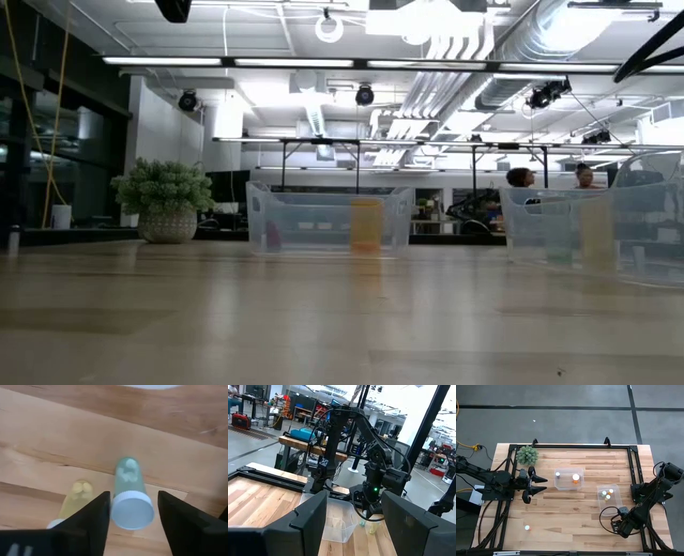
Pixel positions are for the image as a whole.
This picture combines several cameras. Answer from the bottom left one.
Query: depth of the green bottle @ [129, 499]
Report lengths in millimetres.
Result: 87
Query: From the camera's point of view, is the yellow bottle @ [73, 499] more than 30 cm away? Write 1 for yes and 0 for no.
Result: 0
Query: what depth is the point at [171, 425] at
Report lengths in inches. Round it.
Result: 5
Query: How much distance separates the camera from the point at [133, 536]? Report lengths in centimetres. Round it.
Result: 19
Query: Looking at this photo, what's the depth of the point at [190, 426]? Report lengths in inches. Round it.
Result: 5
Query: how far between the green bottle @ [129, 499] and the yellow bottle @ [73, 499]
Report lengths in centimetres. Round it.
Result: 7
